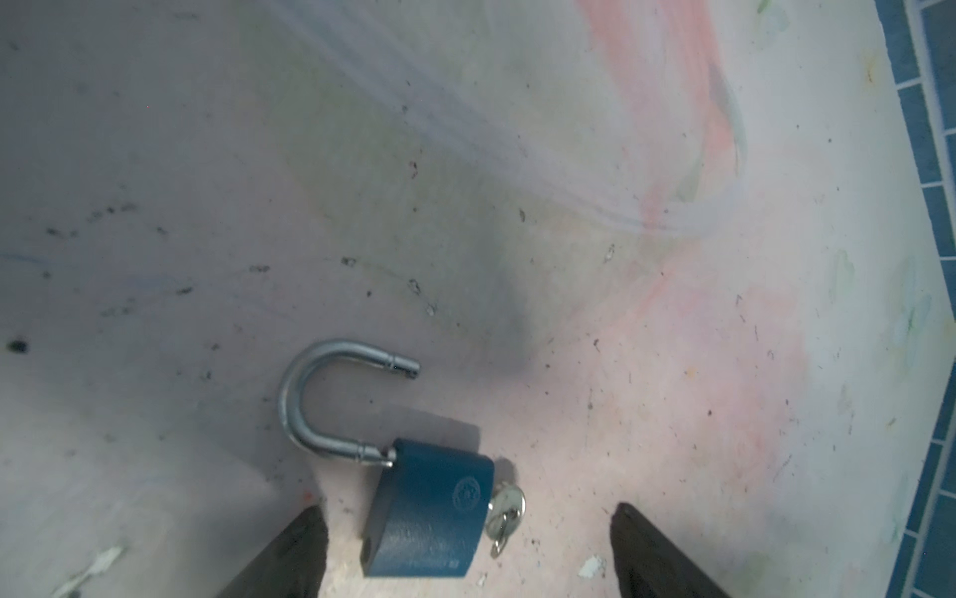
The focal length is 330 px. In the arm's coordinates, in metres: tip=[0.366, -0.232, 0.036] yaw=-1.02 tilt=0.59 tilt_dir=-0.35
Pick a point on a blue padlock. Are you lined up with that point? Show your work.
Blue padlock: pixel (429, 512)
Going straight down, the gripper lands at: (443, 497)
Offset right in the image ~ -0.004 m
Offset up in the image ~ -0.003 m
Image right, in the arm's axes = (cos(yaw), sin(yaw)) = (cos(-1.02), sin(-1.02)) = (0.523, -0.852)
Image up, in the arm's axes = (-sin(yaw), cos(yaw)) = (0.852, 0.523)
Move = offset right * image right + offset up * image up = -0.004 * (0.523, -0.852) + (-0.003) * (0.852, 0.523) = (-0.005, 0.002) m
Goal = tip + move = (0.366, -0.232) + (-0.005, 0.002) = (0.361, -0.230) m
Length of the move = sqrt((-0.005)**2 + 0.002**2) = 0.005 m
Lined up (within 0.02 m)? 0.005 < 0.02, so yes
